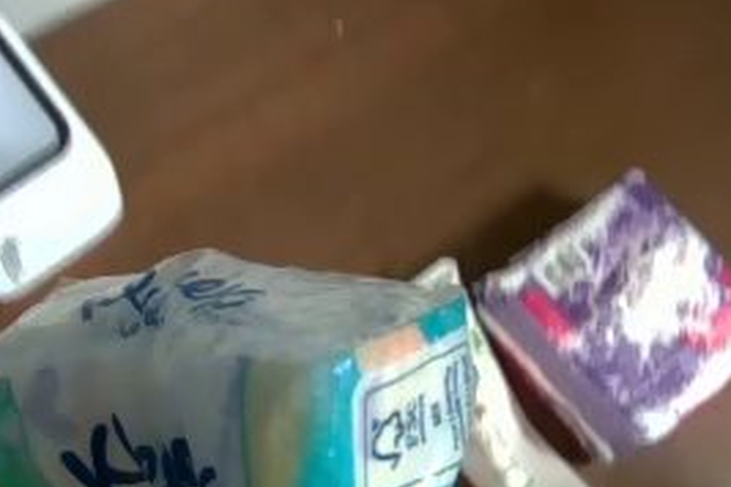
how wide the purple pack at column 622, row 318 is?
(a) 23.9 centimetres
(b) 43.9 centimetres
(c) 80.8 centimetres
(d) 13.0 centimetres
(d)
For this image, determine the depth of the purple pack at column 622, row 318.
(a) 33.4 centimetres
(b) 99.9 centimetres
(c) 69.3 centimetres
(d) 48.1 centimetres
(d)
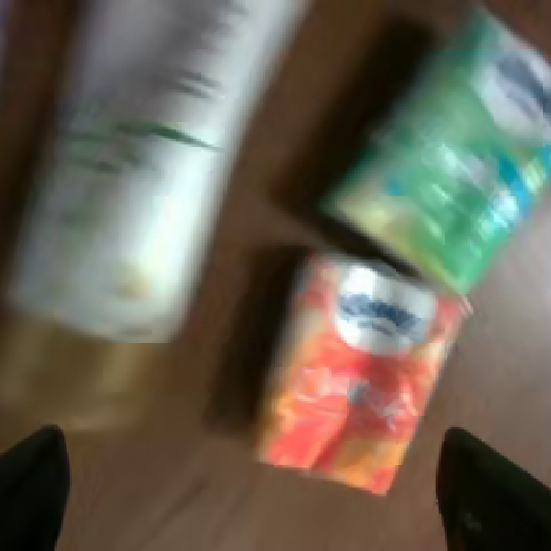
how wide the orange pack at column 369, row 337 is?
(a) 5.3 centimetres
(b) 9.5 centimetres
(a)
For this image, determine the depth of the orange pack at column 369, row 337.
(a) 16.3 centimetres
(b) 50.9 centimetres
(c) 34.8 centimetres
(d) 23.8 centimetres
(a)
